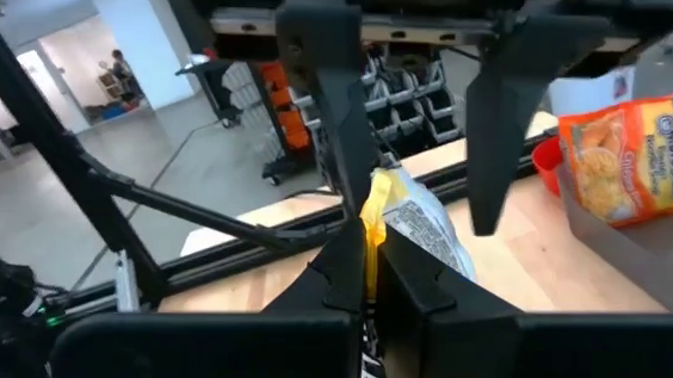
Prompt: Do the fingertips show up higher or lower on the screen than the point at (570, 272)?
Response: higher

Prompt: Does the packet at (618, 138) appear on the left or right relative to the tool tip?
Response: right

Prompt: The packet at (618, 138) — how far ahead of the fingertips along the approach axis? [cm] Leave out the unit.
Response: 29.4

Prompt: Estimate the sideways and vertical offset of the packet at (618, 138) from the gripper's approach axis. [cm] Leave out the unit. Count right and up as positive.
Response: (29.9, -5.8)

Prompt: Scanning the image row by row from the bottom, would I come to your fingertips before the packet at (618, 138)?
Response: yes

